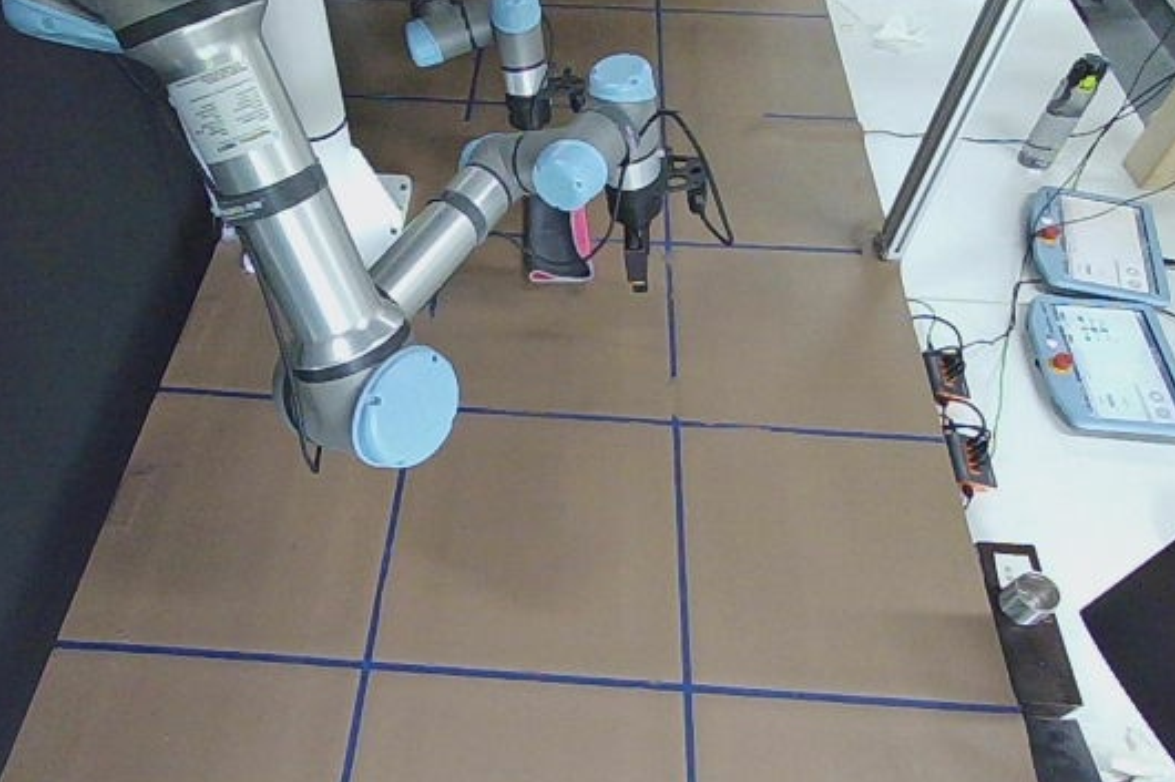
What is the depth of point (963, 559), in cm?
110.9
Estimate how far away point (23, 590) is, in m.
1.12
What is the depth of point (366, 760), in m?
0.96
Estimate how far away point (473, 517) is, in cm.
114.7
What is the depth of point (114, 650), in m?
1.03
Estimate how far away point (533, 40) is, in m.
1.30
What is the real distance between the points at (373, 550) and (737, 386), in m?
0.61
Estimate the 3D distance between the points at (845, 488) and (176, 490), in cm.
95.9
